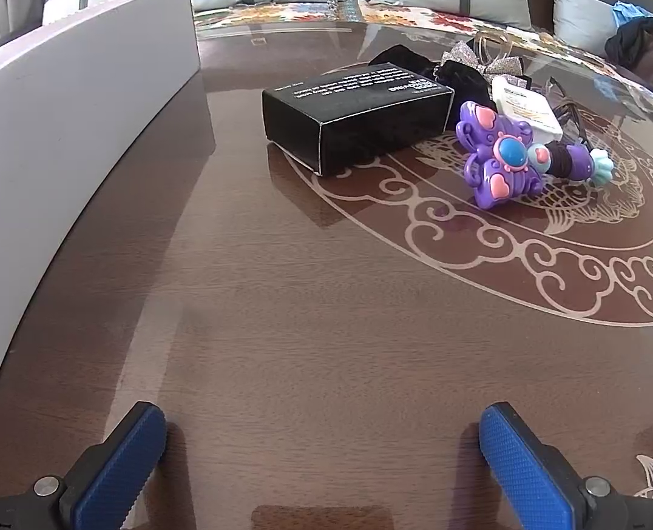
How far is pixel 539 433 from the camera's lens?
0.340ft

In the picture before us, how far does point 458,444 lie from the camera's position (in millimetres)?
104

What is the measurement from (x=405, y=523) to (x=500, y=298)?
0.10 metres

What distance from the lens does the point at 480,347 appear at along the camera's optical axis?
127mm

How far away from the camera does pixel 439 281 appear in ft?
0.48

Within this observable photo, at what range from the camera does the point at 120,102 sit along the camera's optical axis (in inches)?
7.94

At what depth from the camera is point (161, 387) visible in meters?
0.12

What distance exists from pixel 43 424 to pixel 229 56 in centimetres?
38.3

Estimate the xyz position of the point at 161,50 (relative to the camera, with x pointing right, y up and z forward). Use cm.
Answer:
(-12.9, 17.4, 24.1)

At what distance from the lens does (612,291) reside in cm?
14.5

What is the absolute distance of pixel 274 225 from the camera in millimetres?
168

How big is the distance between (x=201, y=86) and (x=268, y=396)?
0.28 metres

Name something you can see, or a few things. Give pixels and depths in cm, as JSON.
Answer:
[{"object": "white tube", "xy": [523, 106], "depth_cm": 24.7}, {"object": "black box", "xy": [357, 119], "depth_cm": 17.5}, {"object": "round wooden table", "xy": [329, 334], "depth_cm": 13.1}, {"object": "purple butterfly toy wand", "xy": [505, 155], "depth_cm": 16.6}]

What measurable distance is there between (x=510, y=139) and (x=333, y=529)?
185 millimetres

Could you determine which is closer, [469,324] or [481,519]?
[481,519]

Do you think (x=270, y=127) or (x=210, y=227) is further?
(x=270, y=127)

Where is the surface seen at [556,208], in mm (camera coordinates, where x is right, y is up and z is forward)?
(132, 35, 184)

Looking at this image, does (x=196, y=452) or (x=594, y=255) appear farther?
(x=594, y=255)
